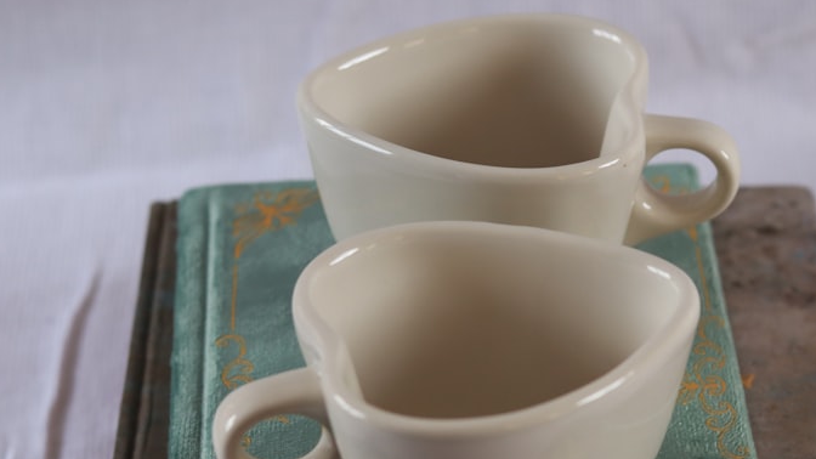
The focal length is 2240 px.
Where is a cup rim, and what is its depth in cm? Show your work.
Position in the image: (520, 417)
Edges: (301, 336), (695, 329)
Size in the image = √((695 − 301)² + (336 − 329)²) = 394 px
Physical size ≈ 9.0 cm
Depth = focal length × physical size / size in the image = 2240 × 9.0 / 394 = 51.2 cm
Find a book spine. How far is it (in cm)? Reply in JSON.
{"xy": [183, 458], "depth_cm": 59.9}
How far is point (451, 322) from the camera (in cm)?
56.4
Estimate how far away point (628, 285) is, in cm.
54.1
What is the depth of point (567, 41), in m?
0.645
